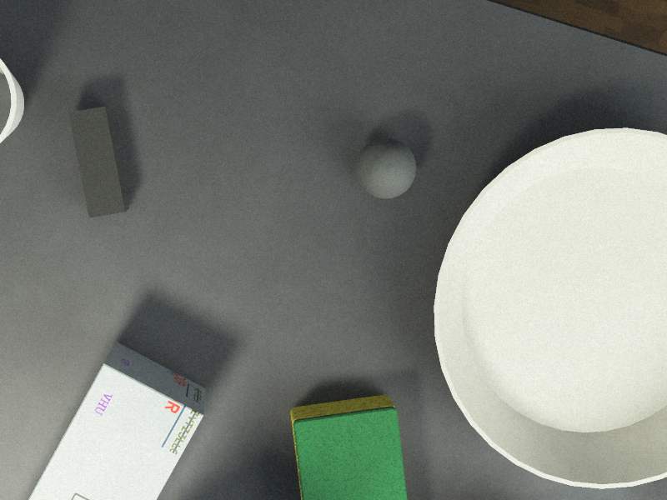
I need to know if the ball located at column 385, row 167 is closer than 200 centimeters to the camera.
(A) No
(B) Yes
B
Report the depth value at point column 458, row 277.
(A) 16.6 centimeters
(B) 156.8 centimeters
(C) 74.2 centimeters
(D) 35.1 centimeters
C
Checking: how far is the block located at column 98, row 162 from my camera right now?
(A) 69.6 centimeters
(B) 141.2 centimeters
A
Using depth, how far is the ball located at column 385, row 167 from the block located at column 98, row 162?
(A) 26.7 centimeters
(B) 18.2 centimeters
B
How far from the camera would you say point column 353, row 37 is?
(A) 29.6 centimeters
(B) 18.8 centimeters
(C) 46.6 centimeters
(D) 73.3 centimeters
D
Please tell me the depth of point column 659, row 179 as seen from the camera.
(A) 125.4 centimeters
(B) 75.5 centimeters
B
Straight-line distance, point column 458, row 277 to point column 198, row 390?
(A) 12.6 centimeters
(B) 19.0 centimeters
B
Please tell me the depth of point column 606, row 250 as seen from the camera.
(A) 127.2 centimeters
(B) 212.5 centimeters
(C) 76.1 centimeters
C
